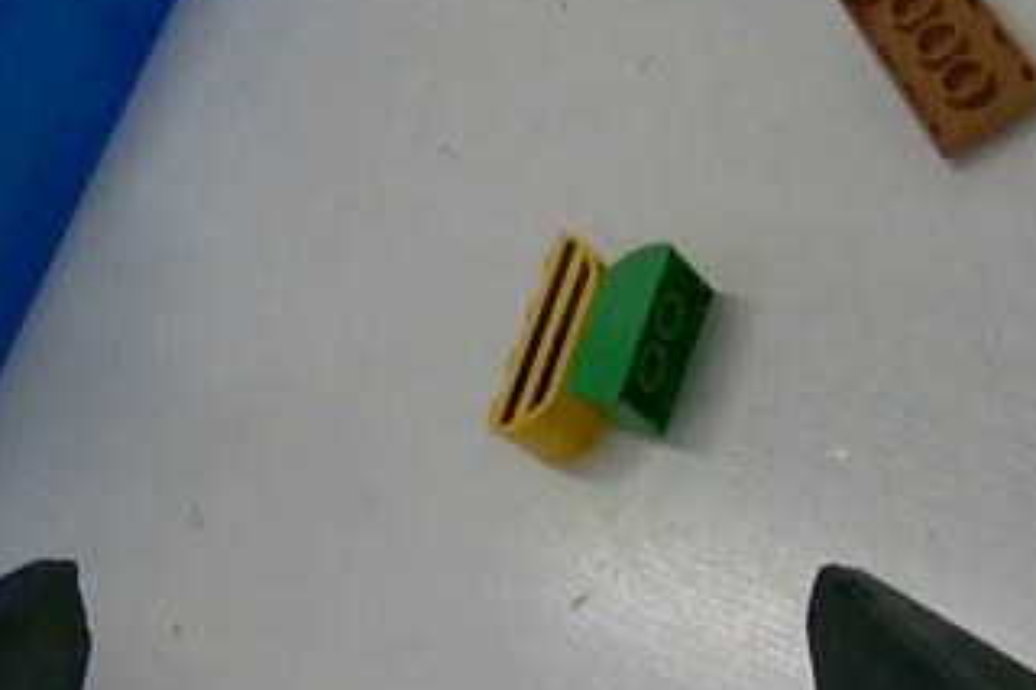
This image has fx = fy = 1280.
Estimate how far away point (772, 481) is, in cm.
34.6
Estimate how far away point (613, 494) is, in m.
0.371
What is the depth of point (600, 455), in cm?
37.8
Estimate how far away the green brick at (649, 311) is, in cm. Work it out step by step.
Physical size ≈ 5.0 cm
Edge pixels: (612, 419), (671, 248)
Size in the image = √((671 - 612)² + (419 - 248)²) = 181 px
Depth = focal length · physical size / size in the image = 1280 · 5.0 / 181 = 35.4 cm
